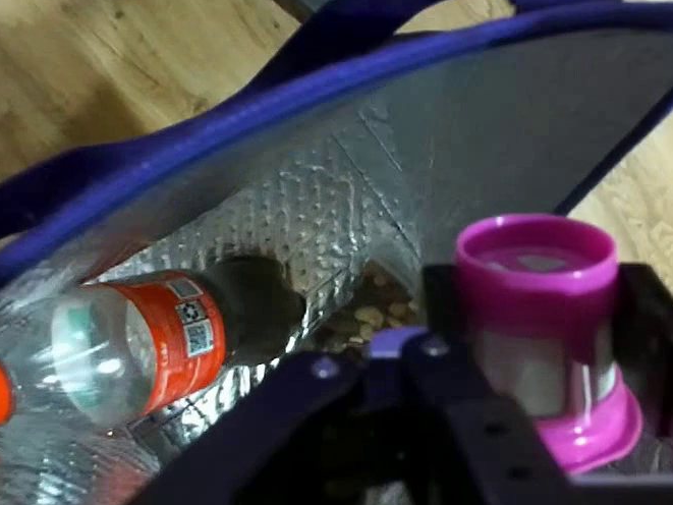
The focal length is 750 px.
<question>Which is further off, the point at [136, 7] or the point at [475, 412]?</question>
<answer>the point at [136, 7]</answer>
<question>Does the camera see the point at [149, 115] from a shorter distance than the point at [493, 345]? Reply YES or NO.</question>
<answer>NO</answer>
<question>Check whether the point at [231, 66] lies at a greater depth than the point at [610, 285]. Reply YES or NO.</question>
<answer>YES</answer>
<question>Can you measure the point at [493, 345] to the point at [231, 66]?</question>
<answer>105.7cm</answer>
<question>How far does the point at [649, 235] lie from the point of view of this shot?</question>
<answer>120.7cm</answer>
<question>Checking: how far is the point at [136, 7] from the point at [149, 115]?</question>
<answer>15.5cm</answer>
